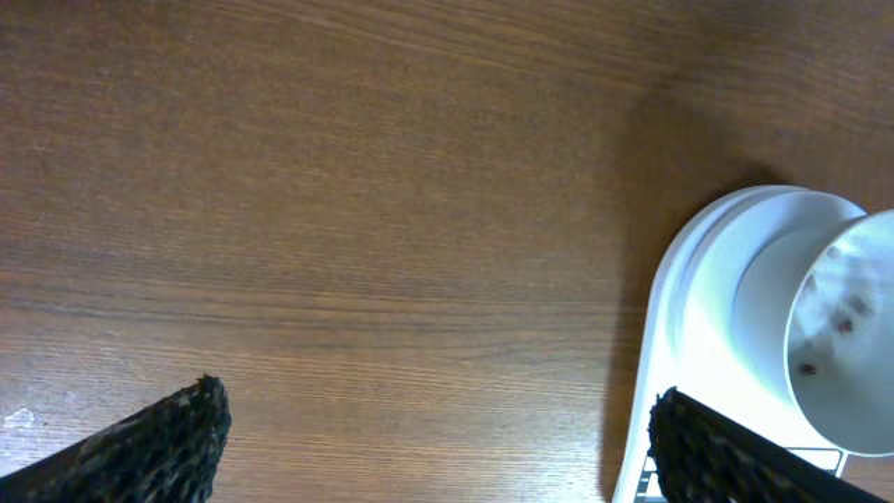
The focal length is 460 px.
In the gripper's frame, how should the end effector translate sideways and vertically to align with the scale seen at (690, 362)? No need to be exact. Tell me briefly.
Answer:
It's 14 cm to the right and 10 cm down.
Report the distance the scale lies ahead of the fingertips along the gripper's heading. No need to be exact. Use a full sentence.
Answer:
The approach depth from the fingertips to the scale is about 13 cm.
